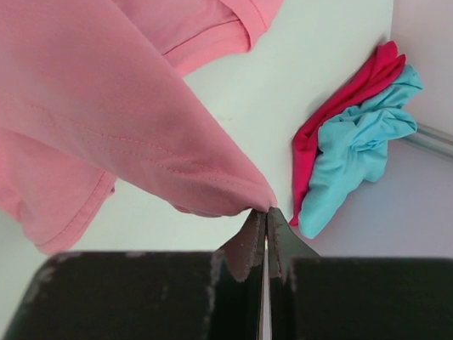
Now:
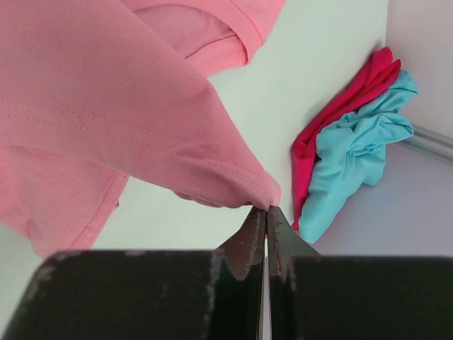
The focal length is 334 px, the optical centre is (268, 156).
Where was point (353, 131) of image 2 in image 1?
[356, 125]
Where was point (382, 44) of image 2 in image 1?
[387, 38]
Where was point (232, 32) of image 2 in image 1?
[235, 17]
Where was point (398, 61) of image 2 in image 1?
[402, 56]
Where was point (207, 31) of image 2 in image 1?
[210, 14]
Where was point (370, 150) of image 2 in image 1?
[373, 146]
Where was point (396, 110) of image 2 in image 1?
[400, 106]
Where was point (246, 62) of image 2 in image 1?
[248, 49]
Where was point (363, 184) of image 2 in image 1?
[364, 181]
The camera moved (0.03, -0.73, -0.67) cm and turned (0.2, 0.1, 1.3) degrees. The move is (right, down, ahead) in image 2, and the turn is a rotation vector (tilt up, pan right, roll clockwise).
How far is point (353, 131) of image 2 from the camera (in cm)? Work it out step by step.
In image 1: (356, 125)
Lens distortion: small
Corrected for the turn = (356, 125) rotated by (-0.2, -0.1, -1.3) degrees = (355, 124)
Disparity in y = 124 - 131 = -7 px, too small to triangulate
Estimated depth ~ 39.9 cm
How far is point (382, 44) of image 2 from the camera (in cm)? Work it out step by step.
In image 1: (387, 38)
Lens distortion: small
Corrected for the turn = (387, 38) rotated by (-0.2, -0.1, -1.3) degrees = (384, 37)
Disparity in y = 37 - 44 = -7 px, too small to triangulate
Estimated depth ~ 48.2 cm
